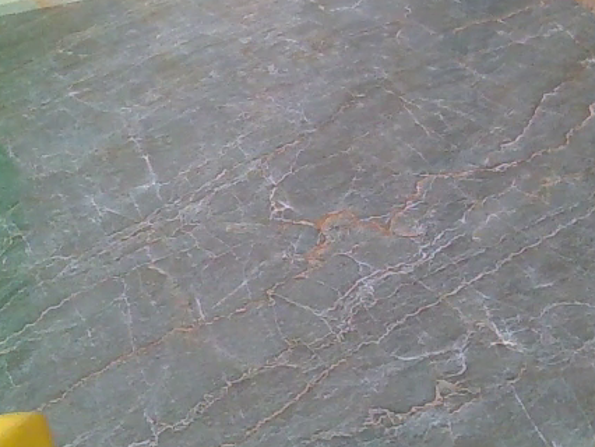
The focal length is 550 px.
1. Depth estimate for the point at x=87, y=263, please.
approximately 21.7 centimetres
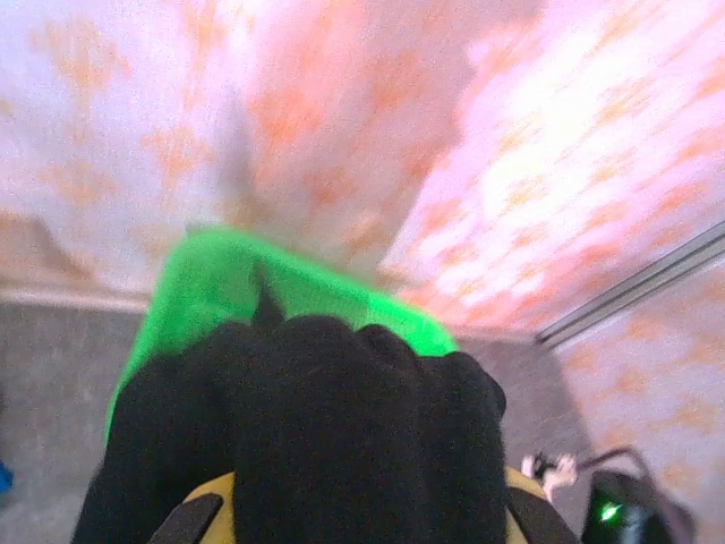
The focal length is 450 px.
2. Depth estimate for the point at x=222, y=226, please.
approximately 45.9 centimetres
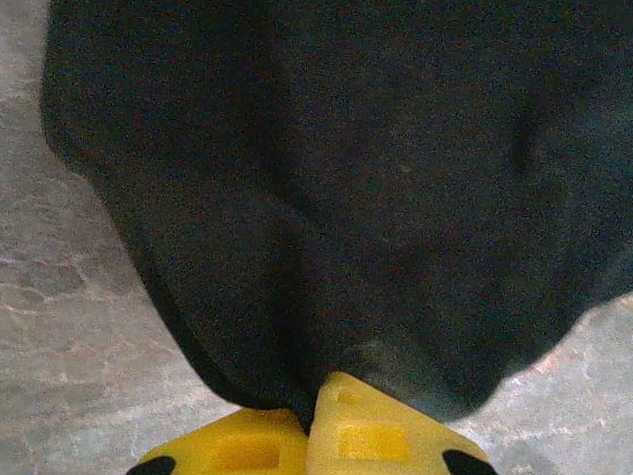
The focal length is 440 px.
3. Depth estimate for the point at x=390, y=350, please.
approximately 14.5 centimetres
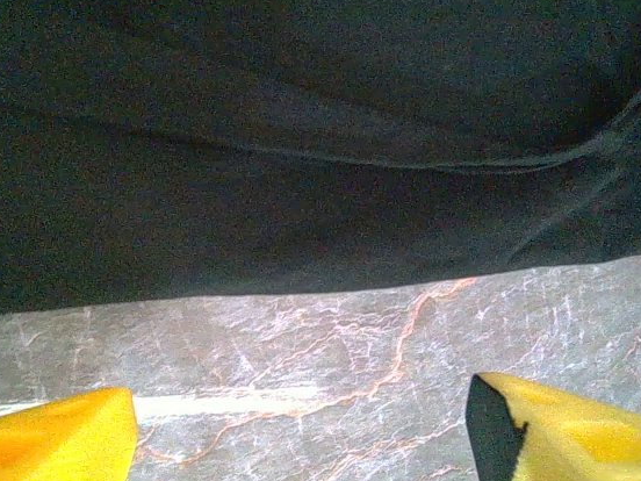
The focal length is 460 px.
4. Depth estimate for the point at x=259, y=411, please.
approximately 20.3 centimetres
